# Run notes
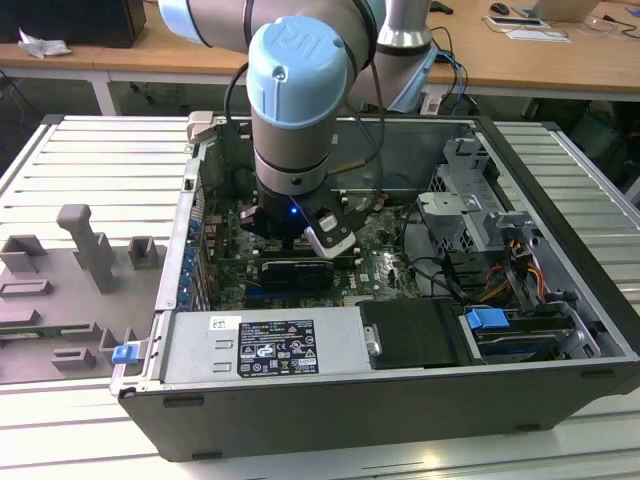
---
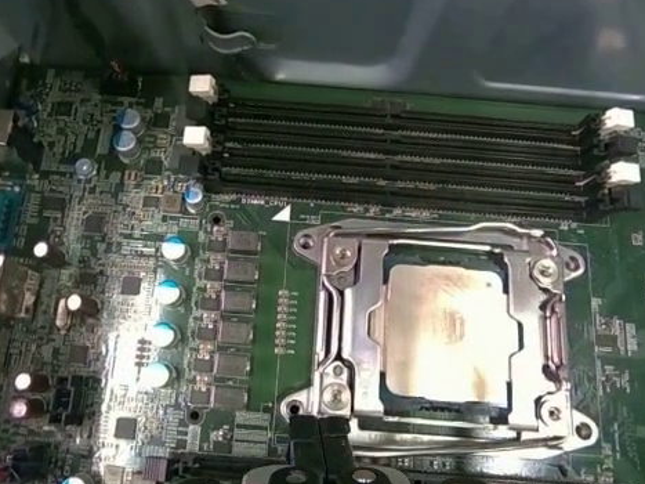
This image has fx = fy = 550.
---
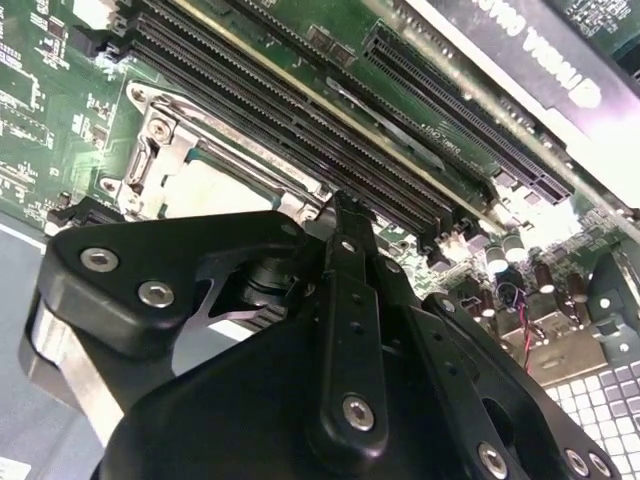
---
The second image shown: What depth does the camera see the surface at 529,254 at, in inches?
Looks like 7.6 inches.
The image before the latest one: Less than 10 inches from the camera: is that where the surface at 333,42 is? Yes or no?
yes
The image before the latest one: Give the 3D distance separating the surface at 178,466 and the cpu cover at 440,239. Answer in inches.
About 4.4 inches, straight-line.
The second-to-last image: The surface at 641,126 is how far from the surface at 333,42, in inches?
Around 4.9 inches.
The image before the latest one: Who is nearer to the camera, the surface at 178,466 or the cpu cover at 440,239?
Looks like the surface at 178,466.
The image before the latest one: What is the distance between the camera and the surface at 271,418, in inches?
6.9 inches.
